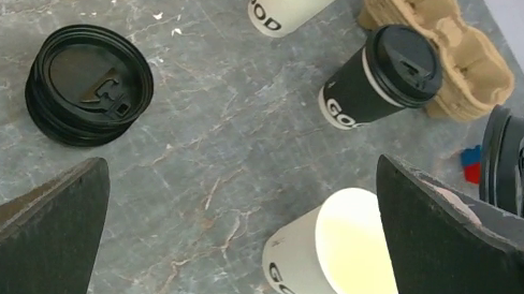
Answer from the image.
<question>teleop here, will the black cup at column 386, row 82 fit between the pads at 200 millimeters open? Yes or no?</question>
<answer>Yes</answer>
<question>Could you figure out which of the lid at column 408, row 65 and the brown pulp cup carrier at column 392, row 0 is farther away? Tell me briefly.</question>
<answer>It's the brown pulp cup carrier.</answer>
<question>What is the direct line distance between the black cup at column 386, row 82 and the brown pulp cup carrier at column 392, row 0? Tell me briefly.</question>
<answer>Best guess: 157 millimeters.</answer>
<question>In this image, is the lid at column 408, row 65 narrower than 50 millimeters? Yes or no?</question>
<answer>No</answer>
